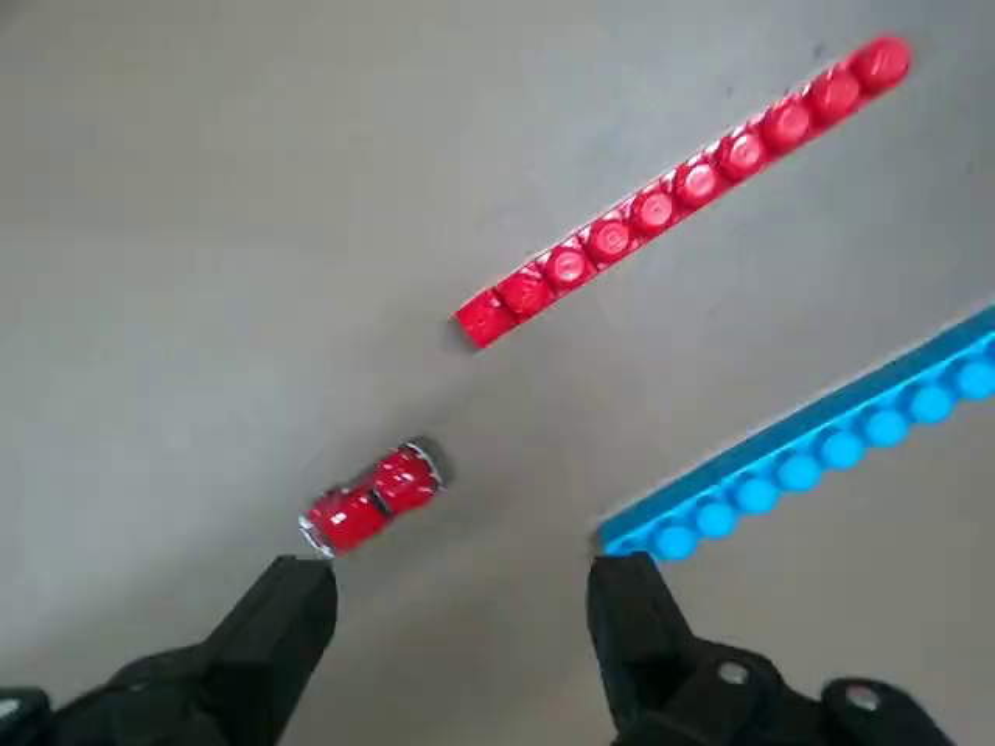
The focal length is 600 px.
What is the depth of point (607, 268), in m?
0.399
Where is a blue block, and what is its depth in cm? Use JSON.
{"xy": [921, 387], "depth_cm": 39.2}
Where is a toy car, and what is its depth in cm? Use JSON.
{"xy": [358, 508], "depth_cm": 43.4}
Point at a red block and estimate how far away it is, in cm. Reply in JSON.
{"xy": [485, 319], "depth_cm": 39.4}
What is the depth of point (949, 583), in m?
0.467
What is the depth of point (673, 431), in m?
0.451
